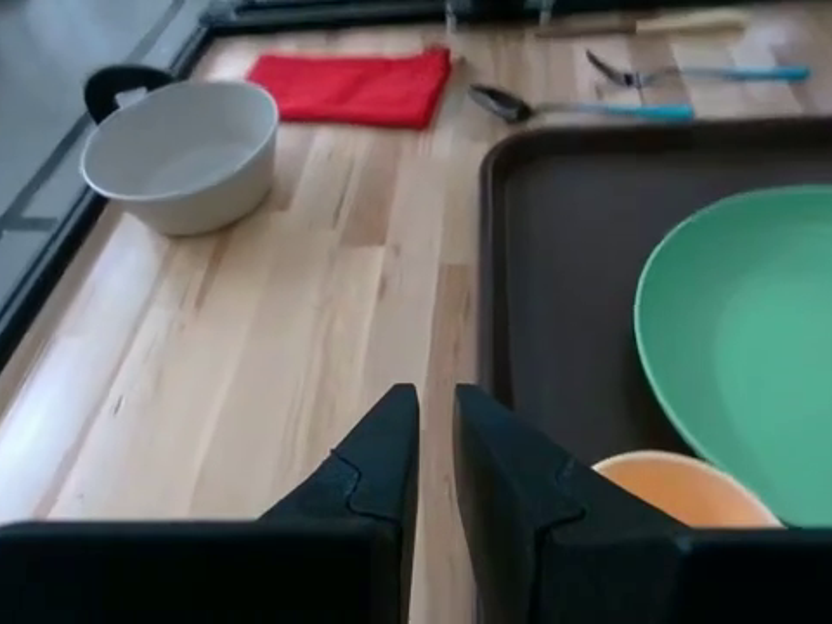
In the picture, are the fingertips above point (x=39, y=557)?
Yes.
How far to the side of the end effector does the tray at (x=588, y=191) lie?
It's 15.4 centimetres right.
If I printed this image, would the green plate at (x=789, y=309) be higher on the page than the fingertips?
Yes.
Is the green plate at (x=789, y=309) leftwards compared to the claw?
No
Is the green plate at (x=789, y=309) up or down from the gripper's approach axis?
Move the gripper down.
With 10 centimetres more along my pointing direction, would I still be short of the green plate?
Yes
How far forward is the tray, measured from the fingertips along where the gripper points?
37.9 centimetres along the approach axis.
